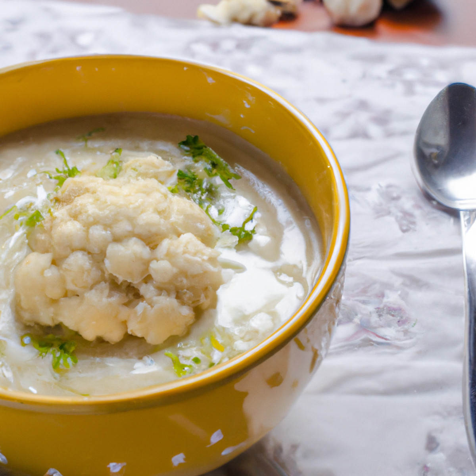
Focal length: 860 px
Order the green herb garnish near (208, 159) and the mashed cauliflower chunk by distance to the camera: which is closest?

The mashed cauliflower chunk

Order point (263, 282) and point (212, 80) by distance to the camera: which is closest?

Point (263, 282)

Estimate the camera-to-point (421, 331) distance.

305 mm

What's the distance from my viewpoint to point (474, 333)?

277 mm

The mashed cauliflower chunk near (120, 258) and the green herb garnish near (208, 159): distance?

73 mm

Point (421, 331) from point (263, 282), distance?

75 mm

